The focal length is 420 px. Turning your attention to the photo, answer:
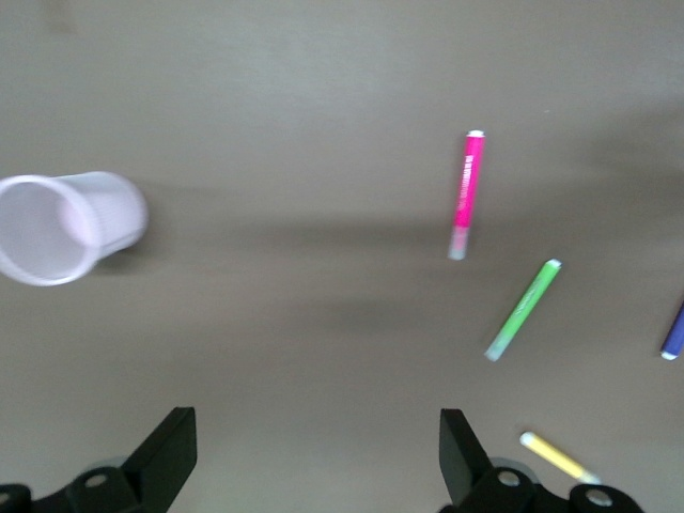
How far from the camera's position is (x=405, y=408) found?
49.9cm

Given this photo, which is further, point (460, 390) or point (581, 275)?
point (460, 390)

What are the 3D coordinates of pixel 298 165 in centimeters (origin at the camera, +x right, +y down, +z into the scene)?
(-4.7, -9.6, 41.5)

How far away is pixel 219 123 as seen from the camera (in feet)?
1.317

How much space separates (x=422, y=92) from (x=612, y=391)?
0.421 m

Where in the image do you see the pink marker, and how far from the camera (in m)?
[468,193], 0.420 m

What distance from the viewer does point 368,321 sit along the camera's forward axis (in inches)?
18.32

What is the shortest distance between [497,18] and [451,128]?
0.346ft

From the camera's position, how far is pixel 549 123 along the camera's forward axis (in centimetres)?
41.3

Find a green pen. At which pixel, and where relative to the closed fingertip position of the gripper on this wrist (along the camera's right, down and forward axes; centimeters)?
(523, 310), offset (20.6, -0.8, 28.9)

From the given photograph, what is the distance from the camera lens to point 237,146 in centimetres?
40.8

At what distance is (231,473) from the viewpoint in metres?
0.517

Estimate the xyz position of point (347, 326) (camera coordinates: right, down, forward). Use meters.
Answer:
(0.003, 0.073, 0.466)

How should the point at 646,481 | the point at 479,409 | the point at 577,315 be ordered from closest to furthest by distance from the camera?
the point at 577,315, the point at 479,409, the point at 646,481

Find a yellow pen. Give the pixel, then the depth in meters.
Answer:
(557,456), 0.510 meters

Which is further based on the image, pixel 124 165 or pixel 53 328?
pixel 53 328

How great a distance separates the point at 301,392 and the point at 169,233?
23.4cm

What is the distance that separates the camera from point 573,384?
0.495 m

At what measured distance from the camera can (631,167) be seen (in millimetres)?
426

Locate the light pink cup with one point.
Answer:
(59, 228)

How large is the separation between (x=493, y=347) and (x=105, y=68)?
49.2 cm
